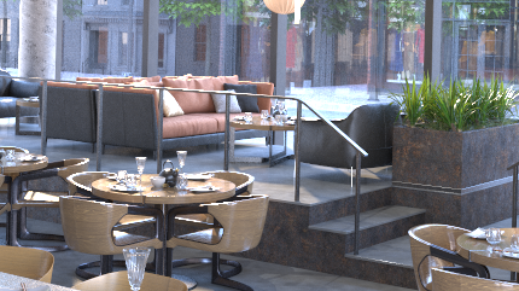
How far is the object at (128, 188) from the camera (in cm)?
786.7
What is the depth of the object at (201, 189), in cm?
790.8
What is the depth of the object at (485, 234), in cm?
644.5
